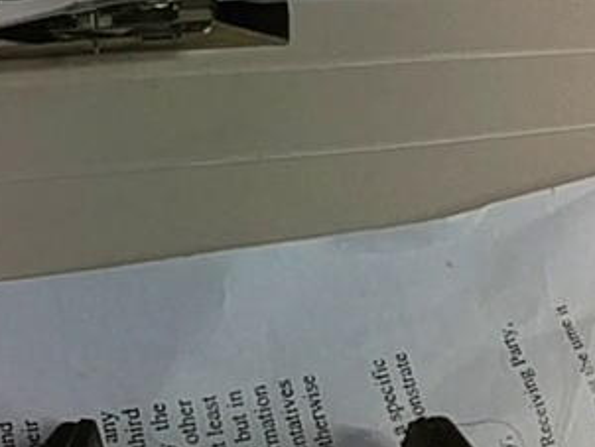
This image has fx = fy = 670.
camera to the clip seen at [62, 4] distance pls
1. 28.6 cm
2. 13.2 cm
2

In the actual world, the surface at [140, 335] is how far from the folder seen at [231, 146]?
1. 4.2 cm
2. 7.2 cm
1

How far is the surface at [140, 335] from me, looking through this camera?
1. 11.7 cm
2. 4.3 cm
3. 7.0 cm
1

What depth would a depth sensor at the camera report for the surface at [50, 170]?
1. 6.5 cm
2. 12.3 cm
2

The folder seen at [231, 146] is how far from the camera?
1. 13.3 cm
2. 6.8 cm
1

